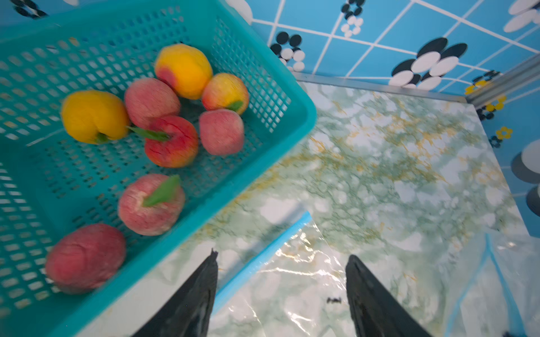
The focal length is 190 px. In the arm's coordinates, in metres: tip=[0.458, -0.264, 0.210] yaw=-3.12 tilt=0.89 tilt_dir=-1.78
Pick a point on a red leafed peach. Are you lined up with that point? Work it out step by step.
Red leafed peach: pixel (150, 100)
Going straight down, the gripper lands at: (242, 249)
Gap right in the picture ≈ -0.134 m
Gap up in the picture ≈ 0.171 m
Picture right, in the arm's axes = (cos(yaw), sin(yaw)) = (cos(-3.12), sin(-3.12)) = (-1.000, -0.022)
Picture up, in the arm's axes = (-sin(yaw), cos(yaw)) = (0.022, -1.000)
Move = gap right × picture right + gap up × picture up = -0.134 × (-1.000, -0.022) + 0.171 × (0.022, -1.000) = (0.138, -0.168) m
Goal = tip + move = (0.458, -0.264) + (0.138, -0.168) = (0.596, -0.432) m
Length of the move = √(0.138² + (-0.168)²) = 0.217 m
Lined up (within 0.02 m)? 0.217 ≥ 0.02, so no
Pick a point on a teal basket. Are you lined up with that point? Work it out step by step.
Teal basket: pixel (94, 47)
Going straight down, the gripper lands at: (242, 249)
Gap right in the picture ≈ -0.210 m
Gap up in the picture ≈ 0.229 m
Picture right, in the arm's axes = (cos(yaw), sin(yaw)) = (cos(-3.12), sin(-3.12)) = (-1.000, -0.022)
Picture up, in the arm's axes = (-sin(yaw), cos(yaw)) = (0.022, -1.000)
Move = gap right × picture right + gap up × picture up = -0.210 × (-1.000, -0.022) + 0.229 × (0.022, -1.000) = (0.215, -0.224) m
Goal = tip + move = (0.458, -0.264) + (0.215, -0.224) = (0.673, -0.488) m
Length of the move = √(0.215² + (-0.224)²) = 0.310 m
Lined up (within 0.02 m)? 0.310 ≥ 0.02, so no
